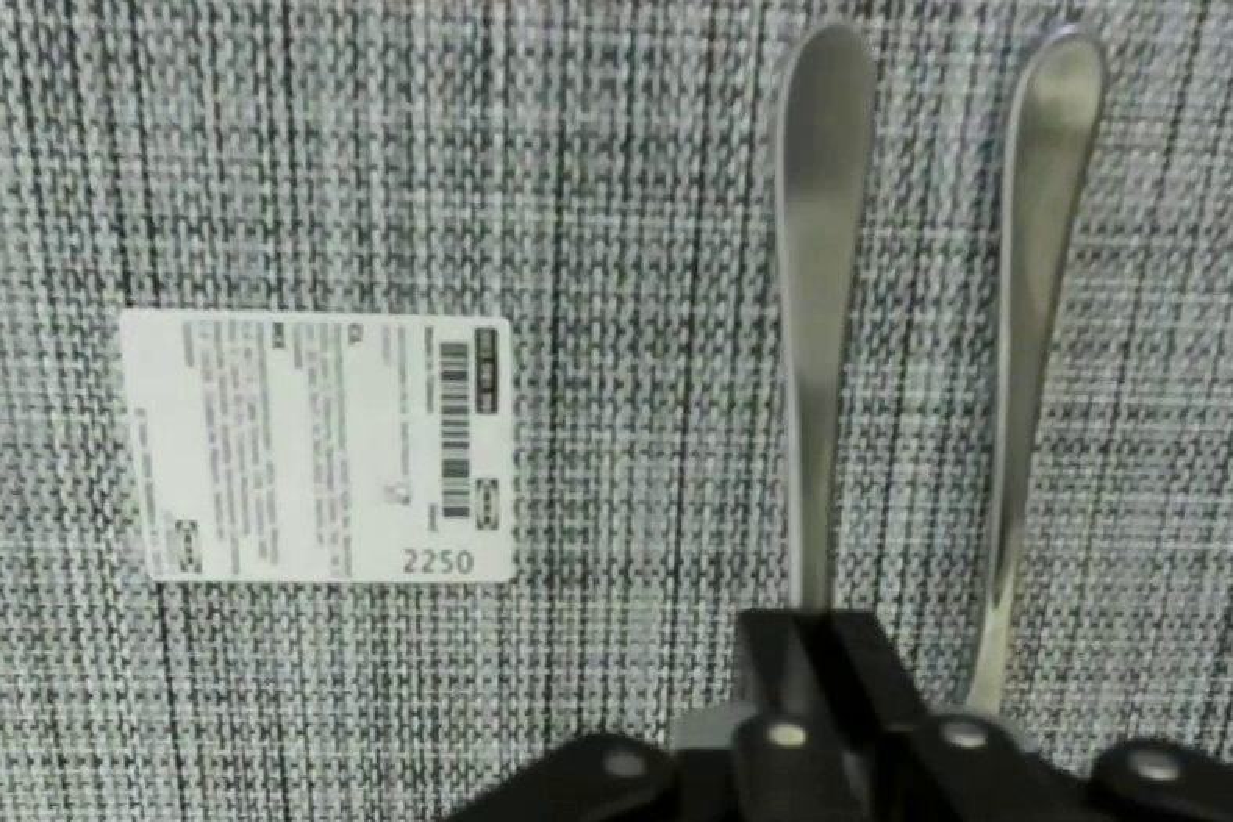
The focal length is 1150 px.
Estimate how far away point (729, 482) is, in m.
0.192
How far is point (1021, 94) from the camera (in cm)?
17.0
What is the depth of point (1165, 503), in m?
0.199
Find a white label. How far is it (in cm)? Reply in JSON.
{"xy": [318, 447], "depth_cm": 18.6}
